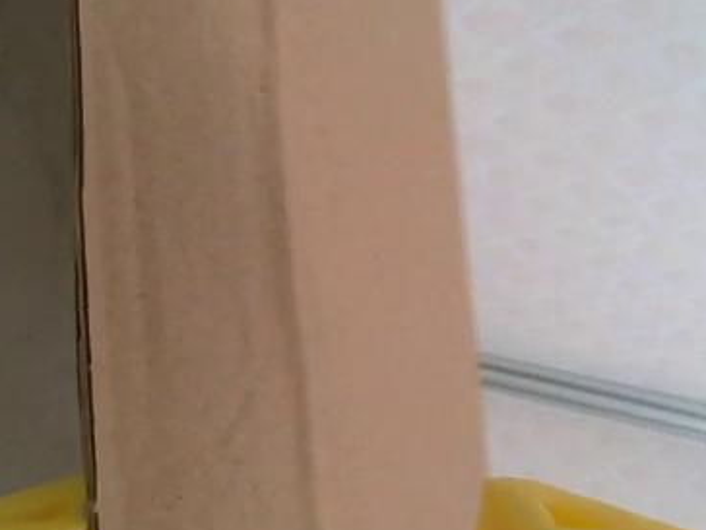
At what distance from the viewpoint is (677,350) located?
843mm

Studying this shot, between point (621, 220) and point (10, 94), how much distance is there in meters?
0.628

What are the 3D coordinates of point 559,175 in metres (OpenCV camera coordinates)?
(0.180, -0.078, 0.680)

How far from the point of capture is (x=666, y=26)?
532 mm

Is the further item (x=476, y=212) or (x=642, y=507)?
(x=642, y=507)

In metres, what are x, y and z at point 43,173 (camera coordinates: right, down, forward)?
(-0.074, -0.022, 0.177)

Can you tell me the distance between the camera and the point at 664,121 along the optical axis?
1.957 ft

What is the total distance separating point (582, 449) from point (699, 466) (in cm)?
13.0

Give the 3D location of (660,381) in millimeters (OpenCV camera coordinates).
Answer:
(356, 136, 902)

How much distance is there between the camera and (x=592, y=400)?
0.936 m

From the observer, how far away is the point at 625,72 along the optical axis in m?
0.573

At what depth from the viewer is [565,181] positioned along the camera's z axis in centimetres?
68.2

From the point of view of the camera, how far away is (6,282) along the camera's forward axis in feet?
0.562

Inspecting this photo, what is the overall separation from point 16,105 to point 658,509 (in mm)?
883

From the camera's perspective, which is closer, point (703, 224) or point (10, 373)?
point (10, 373)

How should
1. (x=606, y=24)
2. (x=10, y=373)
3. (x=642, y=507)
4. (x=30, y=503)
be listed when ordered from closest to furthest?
(x=30, y=503), (x=10, y=373), (x=606, y=24), (x=642, y=507)

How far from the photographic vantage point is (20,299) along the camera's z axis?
178 mm

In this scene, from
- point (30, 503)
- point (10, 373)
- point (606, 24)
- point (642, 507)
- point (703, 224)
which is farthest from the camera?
point (642, 507)

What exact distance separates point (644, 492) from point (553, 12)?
587 millimetres

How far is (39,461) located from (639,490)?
82.9 centimetres

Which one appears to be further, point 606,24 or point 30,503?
point 606,24

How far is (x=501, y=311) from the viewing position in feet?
2.904

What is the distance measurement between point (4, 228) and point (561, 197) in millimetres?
598
